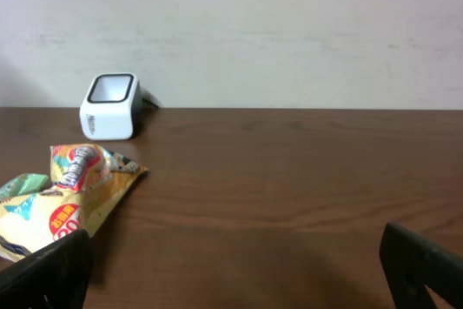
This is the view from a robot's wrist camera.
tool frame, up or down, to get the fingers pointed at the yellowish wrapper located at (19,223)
It's down.
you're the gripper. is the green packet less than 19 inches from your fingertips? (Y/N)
Y
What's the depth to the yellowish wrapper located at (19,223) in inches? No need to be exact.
About 9 inches from the camera.
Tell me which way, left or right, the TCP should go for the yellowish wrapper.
Should be left.
